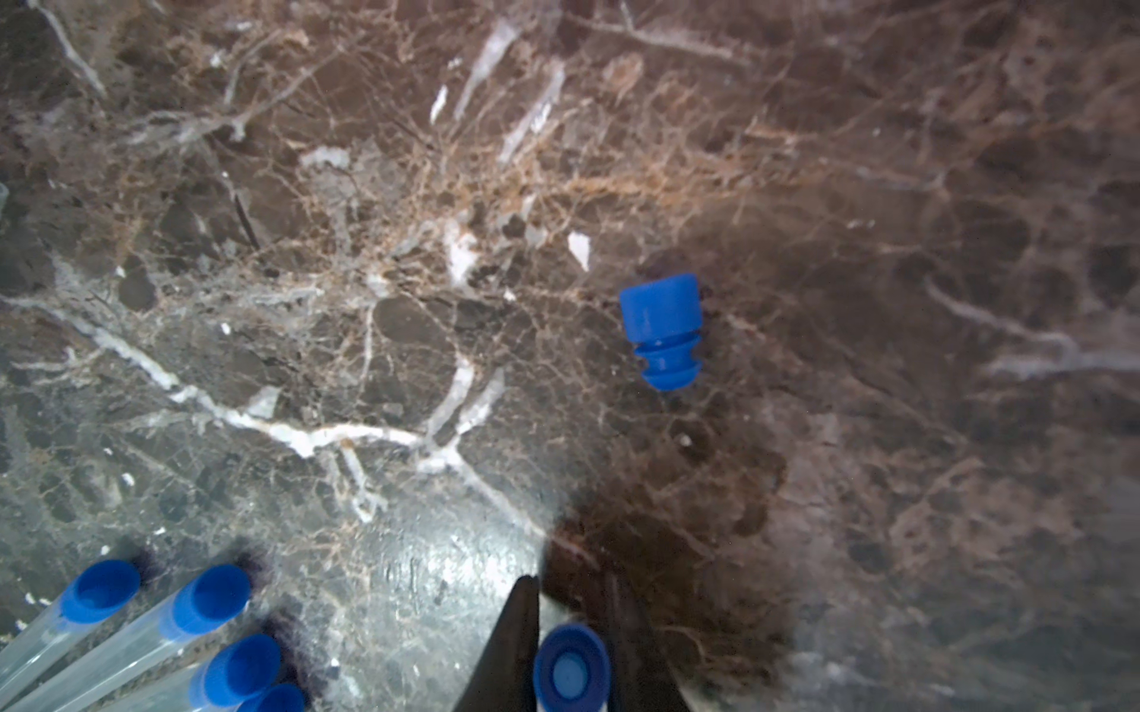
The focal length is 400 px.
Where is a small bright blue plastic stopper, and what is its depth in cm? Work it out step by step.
Location: (211, 599)
Opposite edges: (190, 582), (219, 626)
Apparent size = √((219 - 190)² + (626 - 582)²) = 53 px
Real size ≈ 1.4 cm
Depth = focal length × real size / apparent size = 400 × 1.4 / 53 = 10.6 cm
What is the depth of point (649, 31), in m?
0.09
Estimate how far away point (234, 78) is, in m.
0.11
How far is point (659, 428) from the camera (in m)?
0.09
